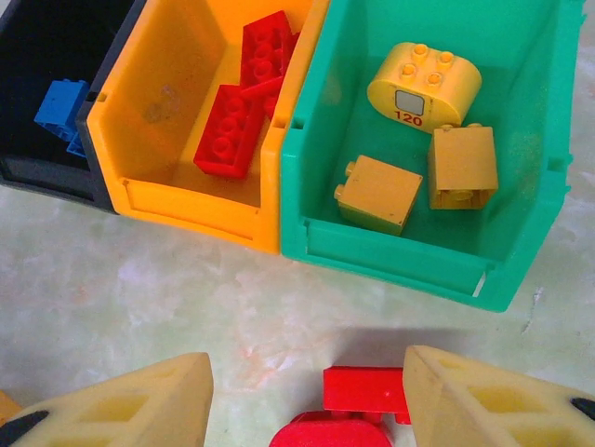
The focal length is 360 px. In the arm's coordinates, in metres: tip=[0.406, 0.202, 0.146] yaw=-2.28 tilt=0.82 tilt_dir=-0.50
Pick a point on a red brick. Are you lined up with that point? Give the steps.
Red brick: pixel (363, 386)
Spot straight below the gripper: (351, 363)
Offset right in the picture ≈ 0.006 m
Offset up in the picture ≈ -0.010 m
Picture right, in the arm's axes = (cos(yaw), sin(yaw)) = (cos(-2.28), sin(-2.28)) = (-0.651, -0.759)
Picture up, in the arm's axes = (-sin(yaw), cos(yaw)) = (0.759, -0.651)
Move = offset right × picture right + offset up × picture up = 0.006 × (-0.651, -0.759) + (-0.010) × (0.759, -0.651) = (-0.011, 0.002) m
Goal = tip + move = (0.406, 0.202) + (-0.011, 0.002) = (0.395, 0.204) m
Length of the move = √((-0.011)² + 0.002²) = 0.011 m
Lined up (within 0.02 m)? 0.011 < 0.02, so yes
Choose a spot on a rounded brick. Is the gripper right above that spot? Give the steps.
Rounded brick: pixel (423, 88)
Spot straight below the gripper: (351, 363)
Offset right in the picture ≈ 0.055 m
Offset up in the picture ≈ 0.149 m
Picture right, in the arm's axes = (cos(yaw), sin(yaw)) = (cos(-2.28), sin(-2.28)) = (-0.651, -0.759)
Picture up, in the arm's axes = (-sin(yaw), cos(yaw)) = (0.759, -0.651)
Move = offset right × picture right + offset up × picture up = 0.055 × (-0.651, -0.759) + 0.149 × (0.759, -0.651) = (0.077, -0.139) m
Goal = tip + move = (0.406, 0.202) + (0.077, -0.139) = (0.483, 0.063) m
Length of the move = √(0.077² + (-0.139)²) = 0.159 m
Lined up (within 0.02 m)? 0.159 ≥ 0.02, so no
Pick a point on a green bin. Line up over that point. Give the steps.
Green bin: pixel (390, 256)
Spot straight below the gripper: (351, 363)
Offset right in the picture ≈ 0.026 m
Offset up in the picture ≈ 0.051 m
Picture right, in the arm's axes = (cos(yaw), sin(yaw)) = (cos(-2.28), sin(-2.28)) = (-0.651, -0.759)
Picture up, in the arm's axes = (-sin(yaw), cos(yaw)) = (0.759, -0.651)
Move = offset right × picture right + offset up × picture up = 0.026 × (-0.651, -0.759) + 0.051 × (0.759, -0.651) = (0.022, -0.053) m
Goal = tip + move = (0.406, 0.202) + (0.022, -0.053) = (0.428, 0.149) m
Length of the move = √(0.022² + (-0.053)²) = 0.057 m
Lined up before the move (within 0.02 m)? 0.057 ≥ 0.02, so no
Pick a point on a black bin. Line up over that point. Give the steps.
Black bin: pixel (28, 168)
Spot straight below the gripper: (351, 363)
Offset right in the picture ≈ -0.220 m
Offset up in the picture ≈ 0.134 m
Picture right, in the arm's axes = (cos(yaw), sin(yaw)) = (cos(-2.28), sin(-2.28)) = (-0.651, -0.759)
Picture up, in the arm's axes = (-sin(yaw), cos(yaw)) = (0.759, -0.651)
Move = offset right × picture right + offset up × picture up = -0.220 × (-0.651, -0.759) + 0.134 × (0.759, -0.651) = (0.245, 0.080) m
Goal = tip + move = (0.406, 0.202) + (0.245, 0.080) = (0.651, 0.282) m
Length of the move = √(0.245² + 0.080²) = 0.258 m
Lined up before the move (within 0.02 m)? 0.258 ≥ 0.02, so no
